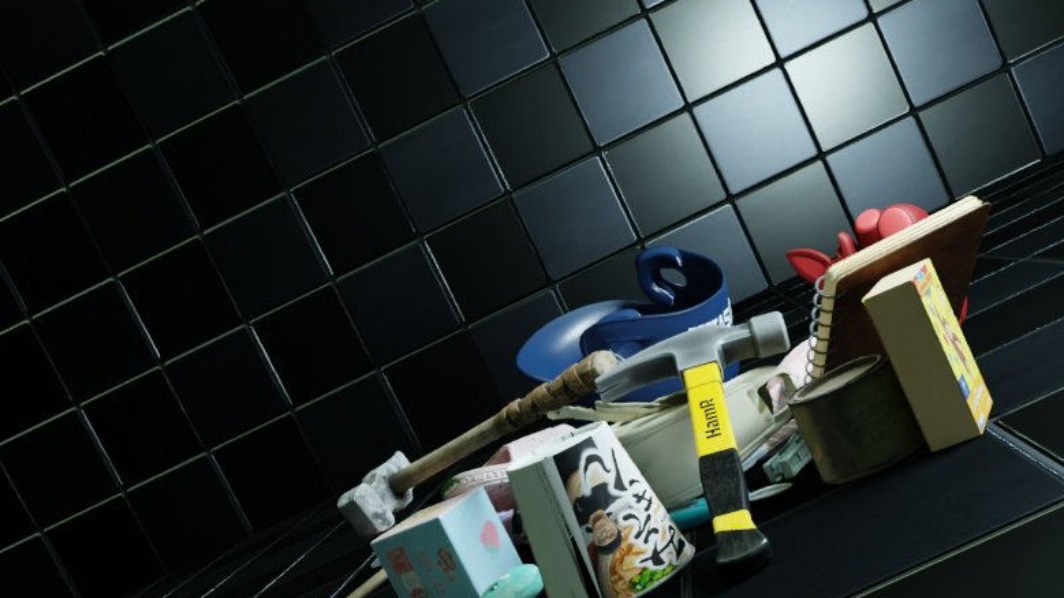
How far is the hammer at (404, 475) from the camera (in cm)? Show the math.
Opposite edges: (349, 524), (610, 351)
Physical size across the view ≈ 29.4 cm
Size in the image = √((610 - 349)² + (524 - 351)²) = 313 px
Focal length ≈ 1250 px
Depth = focal length · physical size / size in the image = 1250 · 29.4 / 313 = 117.4 cm
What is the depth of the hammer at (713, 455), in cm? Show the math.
Opposite edges: (725, 326), (725, 573)
Physical size across the view ≈ 19.4 cm
Size in the image = 573 - 326 = 247 px
Depth = focal length · physical size / size in the image = 1250 · 19.4 / 247 = 98.2 cm
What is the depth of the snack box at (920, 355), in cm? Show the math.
Opposite edges: (893, 272), (969, 440)
Physical size across the view ≈ 14.1 cm
Size in the image = √((969 - 893)² + (440 - 272)²) = 184 px
Depth = focal length · physical size / size in the image = 1250 · 14.1 / 184 = 95.8 cm
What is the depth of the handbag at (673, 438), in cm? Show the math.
Opposite edges: (550, 417), (776, 369)
Physical size across the view ≈ 21.5 cm
Size in the image = √((776 - 550)² + (417 - 369)²) = 231 px
Depth = focal length · physical size / size in the image = 1250 · 21.5 / 231 = 116.3 cm
